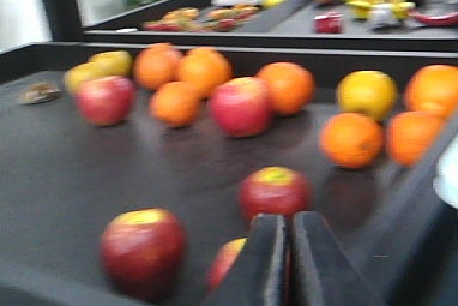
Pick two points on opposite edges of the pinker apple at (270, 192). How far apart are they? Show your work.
True span ≈ 7.6 cm
Opposite edges: (238, 197), (310, 187)
Apparent span = √((310 - 238)² + (197 - 187)²) = 73 px
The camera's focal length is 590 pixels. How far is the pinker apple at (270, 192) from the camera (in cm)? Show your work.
Depth = focal length · true span / apparent span = 590 · 7.6 / 73 = 61.4 cm
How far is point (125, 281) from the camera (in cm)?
53.9
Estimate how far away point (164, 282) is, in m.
0.559
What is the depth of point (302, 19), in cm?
170.7
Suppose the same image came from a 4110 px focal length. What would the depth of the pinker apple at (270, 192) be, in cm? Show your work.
Depth = focal length · true span / apparent span = 4110 · 7.6 / 73 = 427.9 cm
